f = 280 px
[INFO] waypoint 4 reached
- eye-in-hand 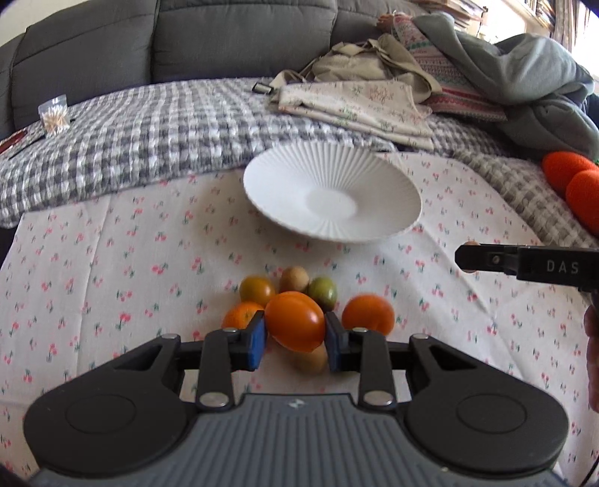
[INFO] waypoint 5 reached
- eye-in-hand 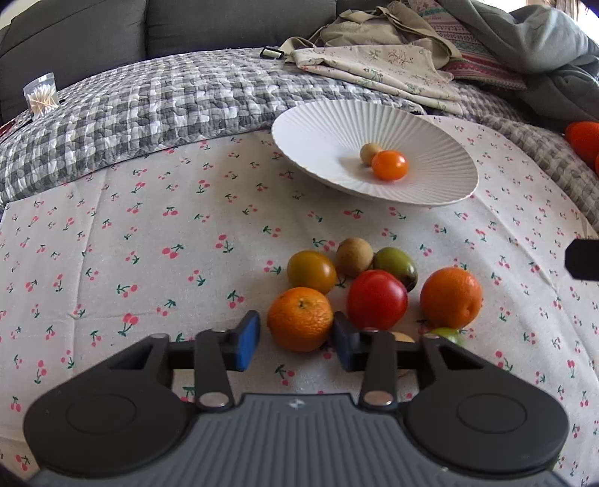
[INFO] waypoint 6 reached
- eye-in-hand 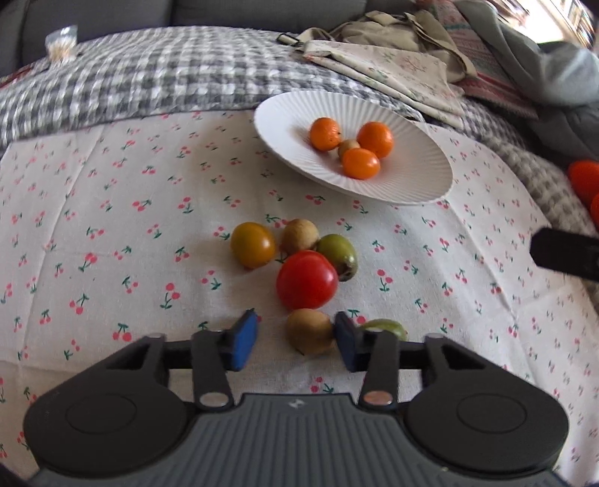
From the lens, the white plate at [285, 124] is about 27.7 centimetres away.
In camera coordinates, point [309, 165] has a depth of 24.2 centimetres.
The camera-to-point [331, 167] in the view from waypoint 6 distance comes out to 27.0 centimetres.
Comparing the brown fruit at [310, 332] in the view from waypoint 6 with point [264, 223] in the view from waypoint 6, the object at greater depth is point [264, 223] in the view from waypoint 6.
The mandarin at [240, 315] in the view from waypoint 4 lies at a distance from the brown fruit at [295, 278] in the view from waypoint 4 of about 6.2 centimetres.
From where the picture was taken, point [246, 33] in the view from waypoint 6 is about 53.9 centimetres away.
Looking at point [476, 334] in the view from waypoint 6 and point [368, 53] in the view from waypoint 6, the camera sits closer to point [476, 334] in the view from waypoint 6.
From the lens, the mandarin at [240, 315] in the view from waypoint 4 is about 20.4 centimetres away.
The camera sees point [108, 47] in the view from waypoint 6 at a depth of 37.2 centimetres.
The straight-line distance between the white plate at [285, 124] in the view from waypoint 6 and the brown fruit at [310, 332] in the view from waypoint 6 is 22.6 centimetres.
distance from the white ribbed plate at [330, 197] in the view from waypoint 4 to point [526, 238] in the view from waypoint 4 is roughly 31.7 centimetres
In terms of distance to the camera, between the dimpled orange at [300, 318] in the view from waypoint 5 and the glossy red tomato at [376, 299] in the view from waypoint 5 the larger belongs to the glossy red tomato.
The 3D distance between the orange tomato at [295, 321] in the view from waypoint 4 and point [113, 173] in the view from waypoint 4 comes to 36.6 centimetres.
